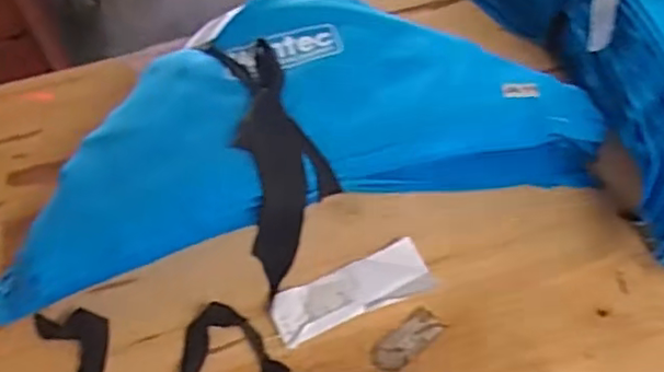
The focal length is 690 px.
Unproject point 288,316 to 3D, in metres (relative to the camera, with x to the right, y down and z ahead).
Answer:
(-0.041, 0.123, 0.646)

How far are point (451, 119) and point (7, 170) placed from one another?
51.4cm

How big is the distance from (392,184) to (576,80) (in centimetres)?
25.7

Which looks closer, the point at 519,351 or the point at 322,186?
the point at 519,351

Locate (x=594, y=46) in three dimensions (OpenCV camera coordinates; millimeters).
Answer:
(271, -144, 708)

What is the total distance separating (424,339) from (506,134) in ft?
0.735

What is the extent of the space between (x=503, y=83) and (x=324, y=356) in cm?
32.4

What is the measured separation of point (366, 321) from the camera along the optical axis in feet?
2.094

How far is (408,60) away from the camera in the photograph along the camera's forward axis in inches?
28.60

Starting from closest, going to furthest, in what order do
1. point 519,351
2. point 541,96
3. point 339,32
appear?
point 519,351 → point 541,96 → point 339,32

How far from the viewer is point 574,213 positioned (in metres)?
0.691

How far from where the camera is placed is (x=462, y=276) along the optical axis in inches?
25.91

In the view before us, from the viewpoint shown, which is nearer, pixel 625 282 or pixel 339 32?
pixel 625 282

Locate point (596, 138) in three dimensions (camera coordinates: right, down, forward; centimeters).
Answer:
(26.5, -4.8, 68.7)

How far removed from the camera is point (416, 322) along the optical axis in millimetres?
635

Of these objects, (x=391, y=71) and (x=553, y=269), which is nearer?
(x=553, y=269)

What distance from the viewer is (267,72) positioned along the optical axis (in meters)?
0.720

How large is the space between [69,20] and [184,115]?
1.636 metres

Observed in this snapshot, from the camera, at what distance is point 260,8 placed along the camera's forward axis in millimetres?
789

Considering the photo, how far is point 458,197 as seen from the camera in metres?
0.722

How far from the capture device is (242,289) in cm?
67.7

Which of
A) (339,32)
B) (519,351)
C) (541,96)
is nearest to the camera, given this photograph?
(519,351)

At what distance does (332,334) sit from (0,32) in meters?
1.465
